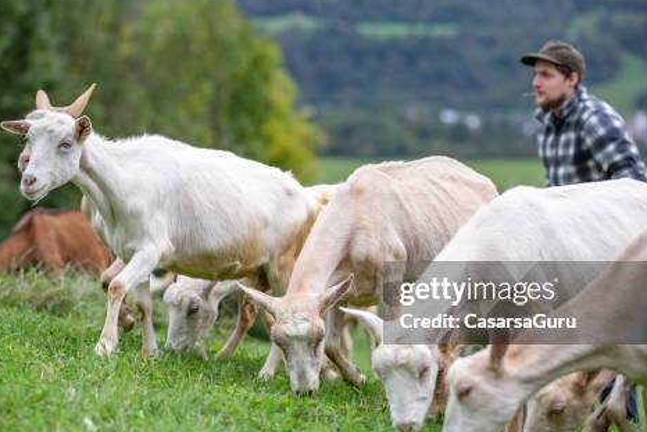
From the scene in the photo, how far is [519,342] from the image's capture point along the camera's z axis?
23.9 ft

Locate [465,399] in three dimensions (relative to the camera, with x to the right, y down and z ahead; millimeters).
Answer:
(946, 1218, 7037)

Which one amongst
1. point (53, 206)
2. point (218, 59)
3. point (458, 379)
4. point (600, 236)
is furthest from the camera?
point (218, 59)

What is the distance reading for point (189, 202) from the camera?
10082 millimetres

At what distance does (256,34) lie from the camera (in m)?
63.6

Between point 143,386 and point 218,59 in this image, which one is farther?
point 218,59

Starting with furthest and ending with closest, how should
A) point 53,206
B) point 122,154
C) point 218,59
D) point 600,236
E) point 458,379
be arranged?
point 218,59, point 53,206, point 122,154, point 600,236, point 458,379

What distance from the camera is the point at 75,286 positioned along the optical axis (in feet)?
43.5

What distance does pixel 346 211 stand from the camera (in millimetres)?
9293

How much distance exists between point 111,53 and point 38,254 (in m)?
36.8

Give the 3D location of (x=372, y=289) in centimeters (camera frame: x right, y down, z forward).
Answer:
(44, 65, 936)

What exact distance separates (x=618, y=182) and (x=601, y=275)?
215cm

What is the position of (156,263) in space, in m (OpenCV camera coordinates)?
(-1.54, 0.43, 9.66)

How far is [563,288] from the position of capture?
27.2 ft

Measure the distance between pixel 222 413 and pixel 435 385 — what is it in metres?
1.95

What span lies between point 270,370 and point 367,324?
197 centimetres

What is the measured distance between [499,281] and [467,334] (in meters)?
0.80

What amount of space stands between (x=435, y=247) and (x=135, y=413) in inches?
138

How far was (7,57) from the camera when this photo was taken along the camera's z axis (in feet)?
117

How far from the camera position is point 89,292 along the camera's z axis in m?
13.4

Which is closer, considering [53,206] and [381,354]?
[381,354]

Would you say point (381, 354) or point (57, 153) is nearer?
point (381, 354)

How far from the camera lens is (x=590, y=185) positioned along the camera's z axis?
9.04 metres
